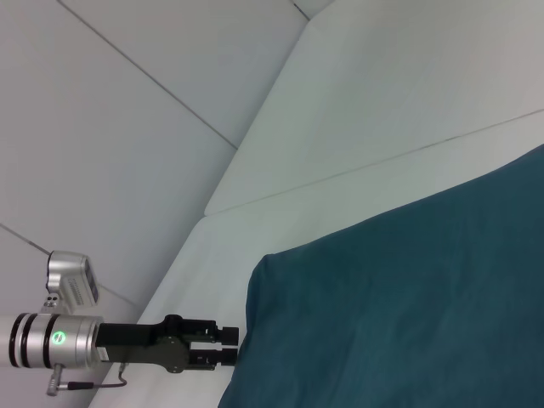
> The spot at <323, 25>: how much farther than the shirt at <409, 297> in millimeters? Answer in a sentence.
With the shirt at <409, 297> set to zero depth, the spot at <323, 25> sits at 810 mm.
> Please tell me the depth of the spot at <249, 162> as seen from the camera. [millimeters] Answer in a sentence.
Seen from the camera, the spot at <249, 162> lies at a depth of 1037 mm.
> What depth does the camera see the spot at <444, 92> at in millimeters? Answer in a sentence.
The estimated depth of the spot at <444, 92> from the camera is 629 mm.
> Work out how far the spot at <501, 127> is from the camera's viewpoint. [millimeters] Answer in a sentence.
Relative to the camera, the spot at <501, 127> sits at a depth of 508 mm.
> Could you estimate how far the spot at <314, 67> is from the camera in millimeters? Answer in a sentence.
Along the camera's viewing axis, the spot at <314, 67> is 1092 mm out.
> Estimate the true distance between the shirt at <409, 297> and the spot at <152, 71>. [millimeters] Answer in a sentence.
The vector from the shirt at <409, 297> to the spot at <152, 71> has a length of 864 mm.
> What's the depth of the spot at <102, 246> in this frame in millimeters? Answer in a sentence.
The camera is separated from the spot at <102, 246> by 1006 mm.
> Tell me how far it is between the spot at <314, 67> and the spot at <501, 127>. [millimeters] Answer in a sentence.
Measured point to point, the spot at <314, 67> and the spot at <501, 127> are 639 mm apart.
